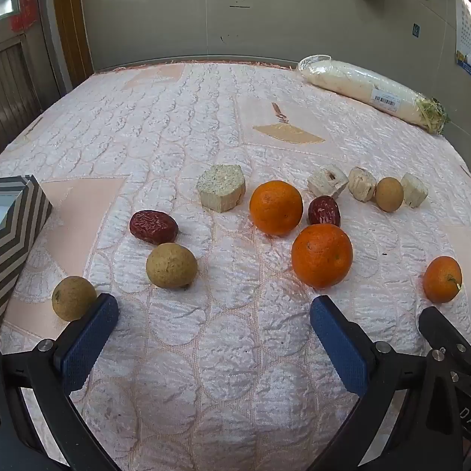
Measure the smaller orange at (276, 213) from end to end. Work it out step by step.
Physical size ≈ 3.1 cm
Edges: (276, 180), (276, 235)
Size in the image = 235 - 180 = 55 px
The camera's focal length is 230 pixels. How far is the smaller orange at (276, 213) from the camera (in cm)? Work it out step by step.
Distance = focal length × physical size / size in the image = 230 × 3.1 / 55 = 13.0 cm
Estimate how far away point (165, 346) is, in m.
0.10
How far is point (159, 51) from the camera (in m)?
0.50
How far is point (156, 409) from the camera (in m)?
0.08
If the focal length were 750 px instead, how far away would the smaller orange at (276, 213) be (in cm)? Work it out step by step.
Distance = focal length × physical size / size in the image = 750 × 3.1 / 55 = 42.3 cm
